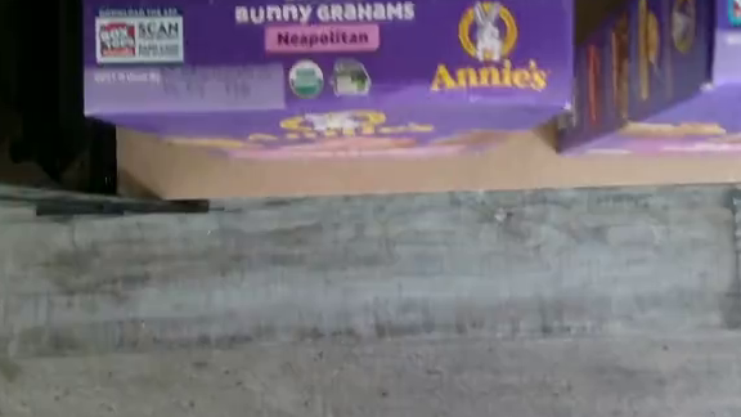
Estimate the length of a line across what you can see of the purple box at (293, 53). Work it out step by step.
Physical size ≈ 13.4 cm
Edges: (85, 56), (572, 49)
Apparent size = √((572 - 85)² + (56 - 49)²) = 487 px
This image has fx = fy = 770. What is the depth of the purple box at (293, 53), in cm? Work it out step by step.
Depth = focal length · physical size / apparent size = 770 · 13.4 / 487 = 21.2 cm
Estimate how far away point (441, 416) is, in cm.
47.2
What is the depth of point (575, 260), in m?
0.473
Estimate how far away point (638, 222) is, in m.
0.472
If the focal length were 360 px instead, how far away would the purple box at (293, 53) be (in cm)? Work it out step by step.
Depth = focal length · physical size / apparent size = 360 · 13.4 / 487 = 9.9 cm
